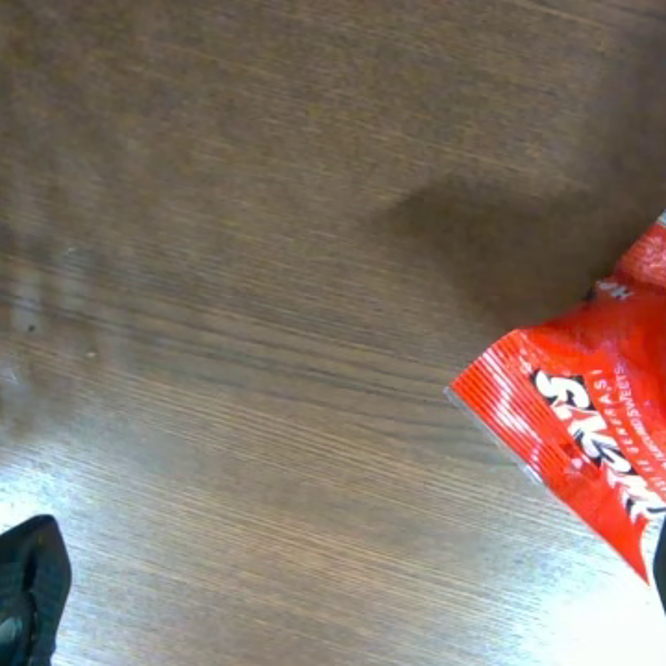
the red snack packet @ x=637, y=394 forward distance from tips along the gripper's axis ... 0.083 meters
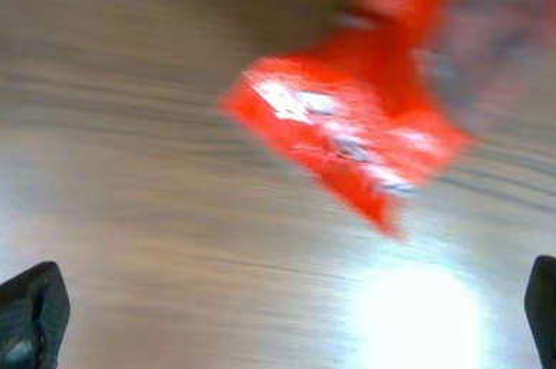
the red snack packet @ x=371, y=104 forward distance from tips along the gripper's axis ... 0.098 meters
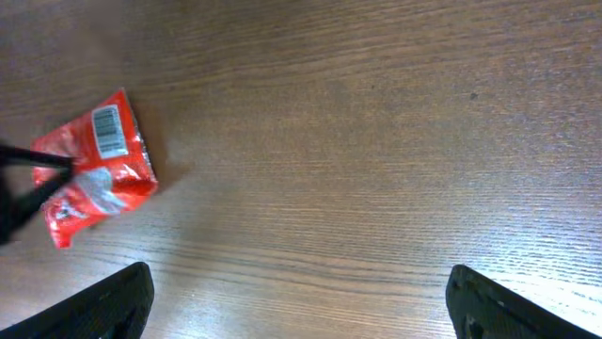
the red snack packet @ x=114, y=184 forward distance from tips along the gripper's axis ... 0.181 meters
